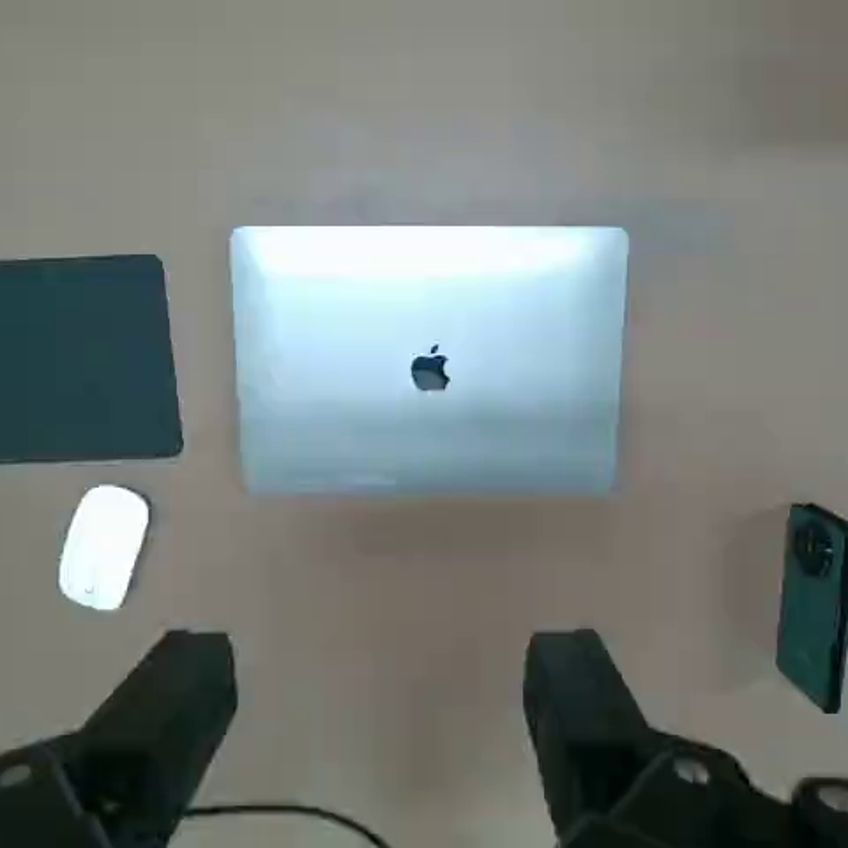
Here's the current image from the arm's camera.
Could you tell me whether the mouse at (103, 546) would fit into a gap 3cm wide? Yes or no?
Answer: No
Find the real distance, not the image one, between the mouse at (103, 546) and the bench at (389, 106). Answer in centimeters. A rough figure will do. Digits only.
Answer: 42
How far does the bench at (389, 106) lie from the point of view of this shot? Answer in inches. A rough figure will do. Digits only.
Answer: 20
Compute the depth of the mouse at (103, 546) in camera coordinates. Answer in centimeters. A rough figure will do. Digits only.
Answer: 57
